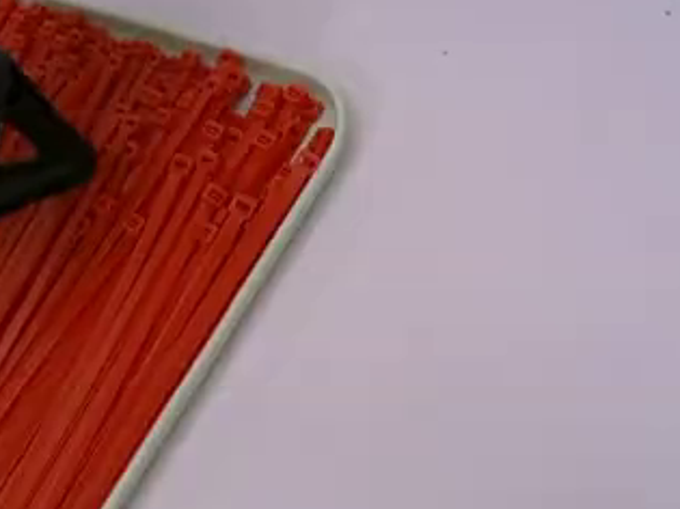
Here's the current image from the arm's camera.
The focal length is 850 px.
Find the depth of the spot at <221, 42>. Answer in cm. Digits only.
40.6
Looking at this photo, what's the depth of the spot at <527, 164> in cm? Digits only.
33.7
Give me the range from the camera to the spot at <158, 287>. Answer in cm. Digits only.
33.8
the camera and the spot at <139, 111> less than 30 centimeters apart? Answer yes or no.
No
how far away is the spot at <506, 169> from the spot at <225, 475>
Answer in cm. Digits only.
15.8
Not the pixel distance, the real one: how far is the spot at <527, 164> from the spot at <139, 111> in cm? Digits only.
17.3
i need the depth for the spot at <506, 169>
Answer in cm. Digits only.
33.8
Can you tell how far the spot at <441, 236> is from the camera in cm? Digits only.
33.2
